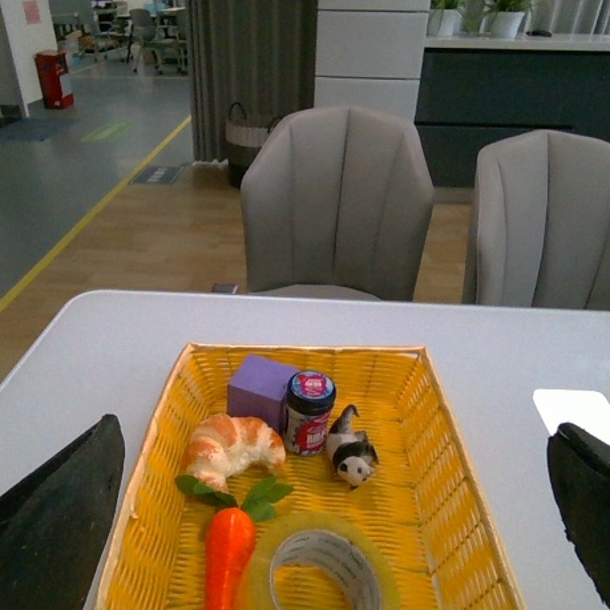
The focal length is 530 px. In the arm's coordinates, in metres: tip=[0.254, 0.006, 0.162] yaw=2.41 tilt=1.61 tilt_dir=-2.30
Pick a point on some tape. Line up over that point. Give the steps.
Tape: pixel (323, 541)
Going straight down, the gripper lands: below the image
Offset right in the image ≈ 0.031 m
Offset up in the image ≈ 0.196 m
Image right, in the arm's axes = (cos(yaw), sin(yaw)) = (cos(2.41), sin(2.41)) = (-0.744, 0.668)
Image up, in the arm's axes = (-sin(yaw), cos(yaw)) = (-0.668, -0.744)
Move = offset right × image right + offset up × image up = 0.031 × (-0.744, 0.668) + 0.196 × (-0.668, -0.744) = (-0.154, -0.125) m
New position = tip + move = (0.254, 0.006) + (-0.154, -0.125) = (0.100, -0.119) m
Length of the move = √((-0.154)² + (-0.125)²) = 0.198 m
Lined up before moving (within 0.02 m)? 0.198 ≥ 0.02, so no
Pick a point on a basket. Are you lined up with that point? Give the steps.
Basket: pixel (420, 510)
Going straight down, the gripper lands: below the image
Offset right in the image ≈ 0.129 m
Offset up in the image ≈ 0.271 m
Image right, in the arm's axes = (cos(yaw), sin(yaw)) = (cos(2.41), sin(2.41)) = (-0.744, 0.668)
Image up, in the arm's axes = (-sin(yaw), cos(yaw)) = (-0.668, -0.744)
Move = offset right × image right + offset up × image up = 0.129 × (-0.744, 0.668) + 0.271 × (-0.668, -0.744) = (-0.277, -0.115) m
New position = tip + move = (0.254, 0.006) + (-0.277, -0.115) = (-0.023, -0.109) m
Length of the move = √((-0.277)² + (-0.115)²) = 0.300 m
Lined up (within 0.02 m)? 0.300 ≥ 0.02, so no
